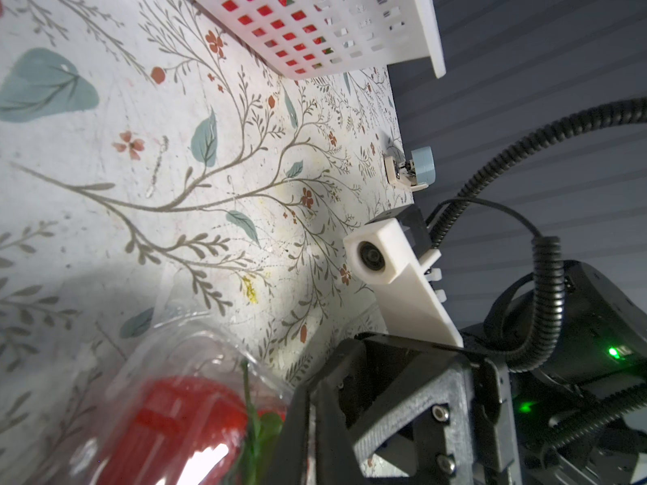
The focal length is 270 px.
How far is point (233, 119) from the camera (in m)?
0.157
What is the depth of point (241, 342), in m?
0.136
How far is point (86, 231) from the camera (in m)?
0.090
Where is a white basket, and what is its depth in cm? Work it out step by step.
Location: (312, 36)
Endpoints: (241, 39), (440, 39)
Size in the image = 440 − 241 = 199 px
Real size ≈ 11.1 cm
Distance = focal length × real size ÷ size in the image = 270 × 11.1 ÷ 199 = 15.1 cm
